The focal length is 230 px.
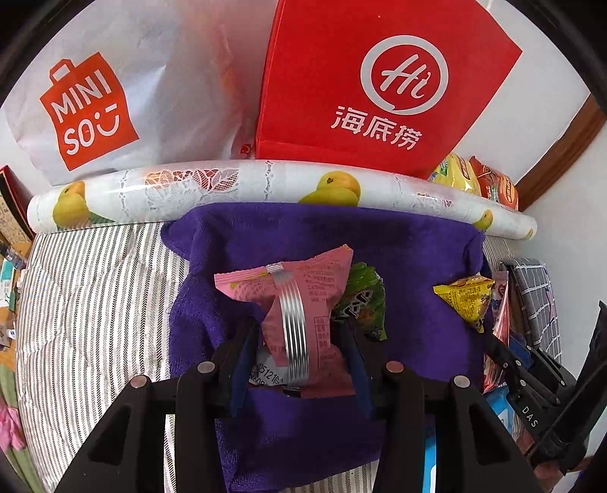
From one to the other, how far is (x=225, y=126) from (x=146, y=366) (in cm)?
22.3

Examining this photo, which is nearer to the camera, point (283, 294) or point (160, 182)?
point (283, 294)

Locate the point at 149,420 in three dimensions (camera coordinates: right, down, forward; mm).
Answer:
(-46, 48, 48)

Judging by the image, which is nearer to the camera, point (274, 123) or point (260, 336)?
point (260, 336)

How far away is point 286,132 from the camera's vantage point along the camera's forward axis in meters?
0.195

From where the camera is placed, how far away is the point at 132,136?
126 millimetres

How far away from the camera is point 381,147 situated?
0.698 feet

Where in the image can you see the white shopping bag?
(114, 94)

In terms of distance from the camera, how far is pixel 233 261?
0.184 m

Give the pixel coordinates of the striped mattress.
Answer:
[95, 303]

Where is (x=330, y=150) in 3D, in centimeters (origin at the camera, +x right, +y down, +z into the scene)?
(3.2, -11.6, 21.7)

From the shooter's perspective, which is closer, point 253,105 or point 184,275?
point 184,275

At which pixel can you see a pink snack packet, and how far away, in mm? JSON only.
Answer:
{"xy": [304, 299], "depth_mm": 95}

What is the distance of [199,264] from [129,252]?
9.8 centimetres

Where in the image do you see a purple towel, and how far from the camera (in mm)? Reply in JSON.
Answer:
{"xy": [417, 246], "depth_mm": 241}

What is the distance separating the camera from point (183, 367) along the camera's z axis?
116 millimetres

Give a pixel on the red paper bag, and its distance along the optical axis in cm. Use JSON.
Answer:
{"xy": [379, 83], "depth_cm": 14.5}

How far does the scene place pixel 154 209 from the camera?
0.163 metres

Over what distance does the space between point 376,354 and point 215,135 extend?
0.701 ft

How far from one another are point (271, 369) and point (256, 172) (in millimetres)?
142

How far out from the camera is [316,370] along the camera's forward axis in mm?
88

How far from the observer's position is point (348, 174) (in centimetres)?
18.8
